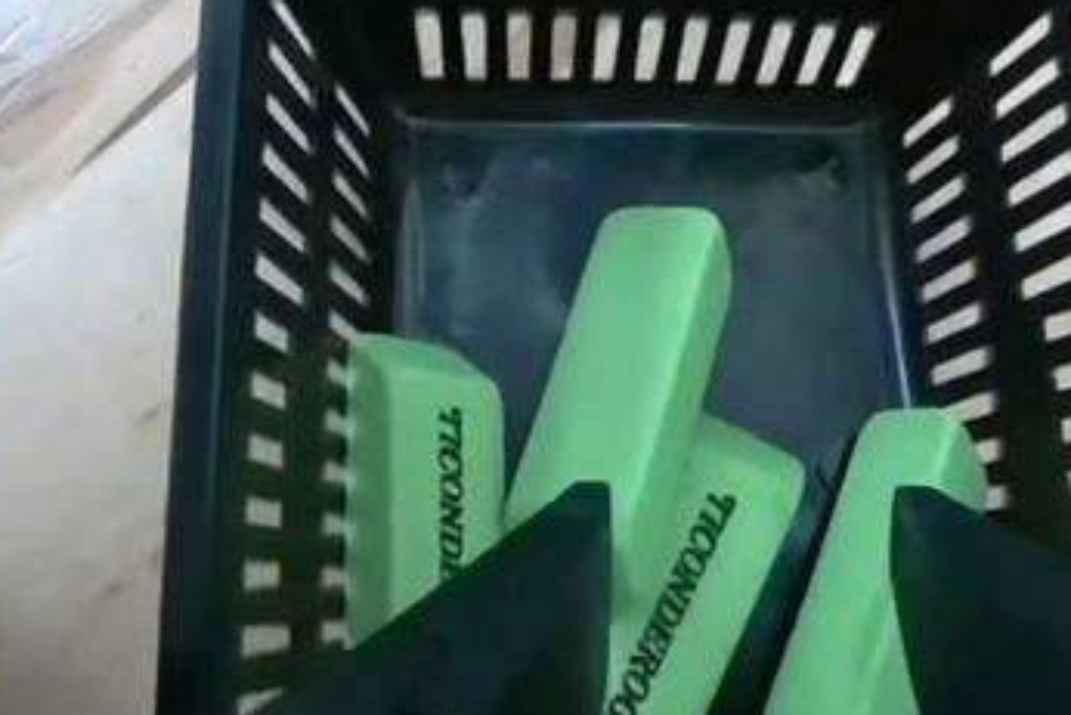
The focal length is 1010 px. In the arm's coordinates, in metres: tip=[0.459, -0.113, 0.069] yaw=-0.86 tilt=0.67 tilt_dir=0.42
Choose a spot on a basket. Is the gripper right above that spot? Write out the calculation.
Basket: pixel (809, 202)
Going straight down, the gripper lands at: (675, 555)
Gap right in the image ≈ 0.026 m
Gap up in the image ≈ 0.061 m
Image right, in the arm's axes = (cos(yaw), sin(yaw)) = (cos(-0.86), sin(-0.86)) = (0.652, -0.758)
Image up, in the arm's axes = (-sin(yaw), cos(yaw)) = (0.758, 0.652)
Move = gap right · image right + gap up · image up = 0.026 · (0.652, -0.758) + 0.061 · (0.758, 0.652) = (0.063, 0.020) m
Goal = tip + move = (0.459, -0.113) + (0.063, 0.020) = (0.522, -0.093) m
Length of the move = √(0.063² + 0.020²) = 0.066 m
Lined up (within 0.02 m)? 0.066 ≥ 0.02, so no
